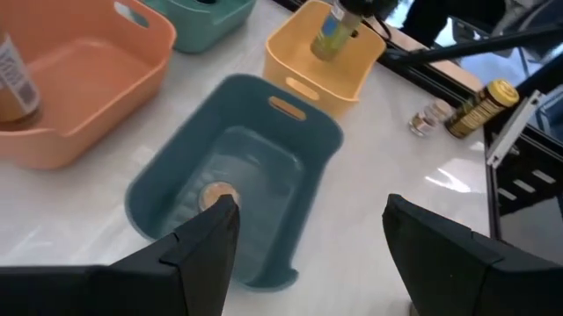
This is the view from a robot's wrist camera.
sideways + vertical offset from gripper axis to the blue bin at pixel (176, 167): 11 cm to the left and 4 cm down
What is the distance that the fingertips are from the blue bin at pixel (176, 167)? about 20 cm
